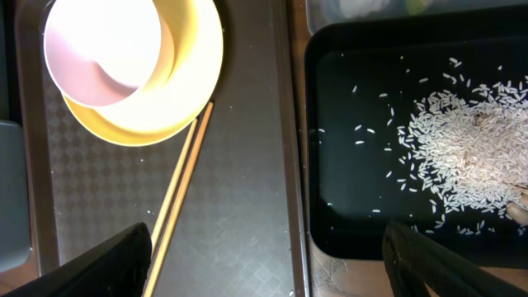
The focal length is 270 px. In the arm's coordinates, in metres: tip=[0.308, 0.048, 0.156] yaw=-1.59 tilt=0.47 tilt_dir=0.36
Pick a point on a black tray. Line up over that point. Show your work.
Black tray: at (356, 49)
Where the gripper would land: (293, 185)
Error right in the image ≈ 0.057 m
Error up in the image ≈ 0.124 m
Image right, in the arm's axes = (cos(yaw), sin(yaw)) = (cos(-1.59), sin(-1.59)) = (-0.019, -1.000)
Image up, in the arm's axes = (-sin(yaw), cos(yaw)) = (1.000, -0.019)
Move = error right · image right + error up · image up = 0.057 · (-0.019, -1.000) + 0.124 · (1.000, -0.019) = (0.123, -0.059) m
Goal = tip + move = (0.308, 0.048) + (0.123, -0.059) = (0.431, -0.011) m
Length of the move = √(0.123² + (-0.059)²) = 0.136 m
Already lined up (within 0.02 m)? 0.136 ≥ 0.02, so no
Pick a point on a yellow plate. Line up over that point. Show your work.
Yellow plate: at (134, 123)
Where the gripper would land: (293, 185)
Error right in the image ≈ -0.168 m
Error up in the image ≈ 0.061 m
Image right, in the arm's axes = (cos(yaw), sin(yaw)) = (cos(-1.59), sin(-1.59)) = (-0.019, -1.000)
Image up, in the arm's axes = (-sin(yaw), cos(yaw)) = (1.000, -0.019)
Move = error right · image right + error up · image up = -0.168 · (-0.019, -1.000) + 0.061 · (1.000, -0.019) = (0.064, 0.167) m
Goal = tip + move = (0.308, 0.048) + (0.064, 0.167) = (0.372, 0.215) m
Length of the move = √(0.064² + 0.167²) = 0.179 m
Already lined up (within 0.02 m)? 0.179 ≥ 0.02, so no
